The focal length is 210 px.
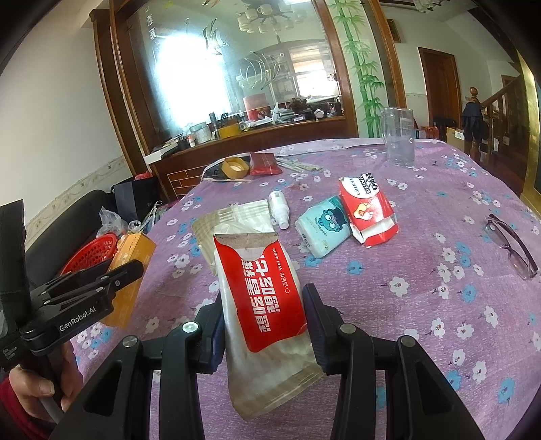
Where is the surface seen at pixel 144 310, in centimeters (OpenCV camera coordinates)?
(-17.3, 10.8, 24.3)

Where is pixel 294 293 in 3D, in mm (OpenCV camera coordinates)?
(15, 32, 107)

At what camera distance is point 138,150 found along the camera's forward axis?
1296mm

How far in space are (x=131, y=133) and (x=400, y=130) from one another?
1676mm

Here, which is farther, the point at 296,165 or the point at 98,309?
the point at 296,165

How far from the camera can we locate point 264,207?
0.460 ft

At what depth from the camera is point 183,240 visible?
0.374 m

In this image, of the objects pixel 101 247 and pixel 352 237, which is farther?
pixel 101 247

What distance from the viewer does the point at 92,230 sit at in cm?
96.9

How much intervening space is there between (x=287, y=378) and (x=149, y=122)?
1.568 metres

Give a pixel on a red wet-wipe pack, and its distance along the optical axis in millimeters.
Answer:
(264, 294), 102 millimeters

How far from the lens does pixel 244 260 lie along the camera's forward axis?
0.111 metres

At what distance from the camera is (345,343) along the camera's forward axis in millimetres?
68

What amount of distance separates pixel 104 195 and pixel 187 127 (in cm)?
72.7

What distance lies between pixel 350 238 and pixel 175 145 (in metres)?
1.172

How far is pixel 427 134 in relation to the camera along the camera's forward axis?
2759 mm

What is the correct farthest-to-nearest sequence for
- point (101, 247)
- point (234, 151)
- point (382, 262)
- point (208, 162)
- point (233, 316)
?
point (208, 162)
point (234, 151)
point (101, 247)
point (382, 262)
point (233, 316)

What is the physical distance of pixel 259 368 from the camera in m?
0.081
